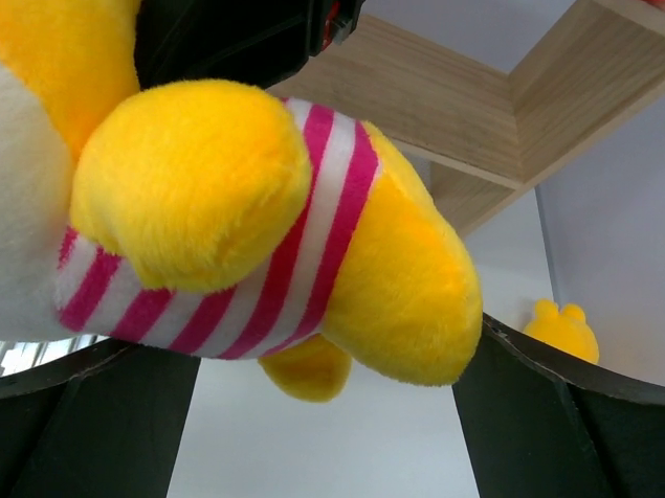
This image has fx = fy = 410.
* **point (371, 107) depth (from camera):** 0.470 metres
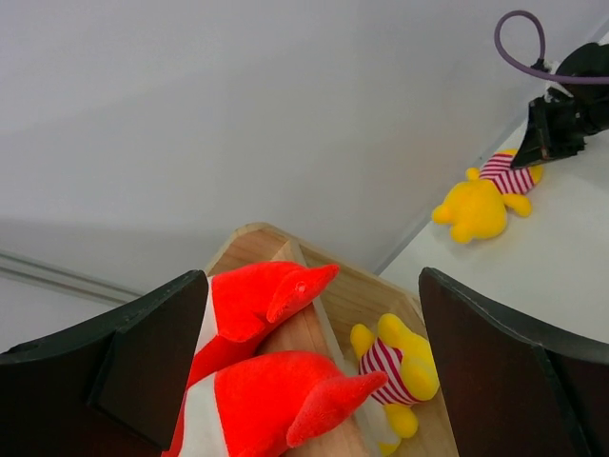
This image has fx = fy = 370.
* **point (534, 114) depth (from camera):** 0.567 metres
